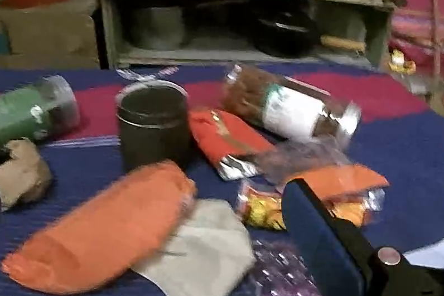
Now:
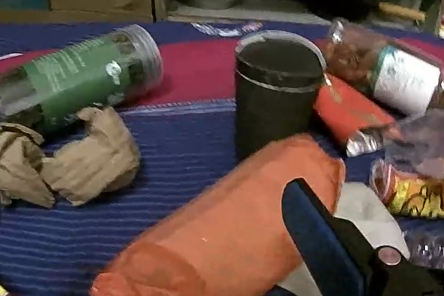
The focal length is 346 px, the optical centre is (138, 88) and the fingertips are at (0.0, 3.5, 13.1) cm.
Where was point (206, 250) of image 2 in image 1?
[81, 241]
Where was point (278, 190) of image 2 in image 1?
[141, 202]
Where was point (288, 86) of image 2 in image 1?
[150, 123]
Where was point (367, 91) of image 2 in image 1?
[258, 123]
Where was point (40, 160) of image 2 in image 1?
out of view
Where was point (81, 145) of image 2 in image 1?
[3, 166]
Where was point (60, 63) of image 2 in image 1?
out of view
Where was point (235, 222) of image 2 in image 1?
[105, 223]
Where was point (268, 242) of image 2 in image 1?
[127, 238]
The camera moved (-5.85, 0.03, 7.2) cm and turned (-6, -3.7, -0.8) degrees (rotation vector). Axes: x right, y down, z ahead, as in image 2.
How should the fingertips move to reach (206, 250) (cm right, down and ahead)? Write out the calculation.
Match in image 1: (81, 241)
Lens distortion: too large to triangulate
Depth ≈ 15.4 cm
Right of the camera ≈ 3.3 cm
Down from the camera ≈ 7.9 cm
From the fingertips = (right, down, depth) - fingertips = (3.3, 7.9, 15.4) - (0.0, 3.5, 13.1) = (3.3, 4.4, 2.3) cm
Would the fingertips close on that exact spot? no
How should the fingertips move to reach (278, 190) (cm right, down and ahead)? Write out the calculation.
Match in image 1: (141, 202)
Lens distortion: too large to triangulate
Depth ≈ 16.2 cm
Right of the camera ≈ 7.2 cm
Down from the camera ≈ 5.2 cm
From the fingertips = (right, down, depth) - fingertips = (7.2, 5.2, 16.2) - (0.0, 3.5, 13.1) = (7.2, 1.7, 3.1) cm
Would the fingertips close on that exact spot? no
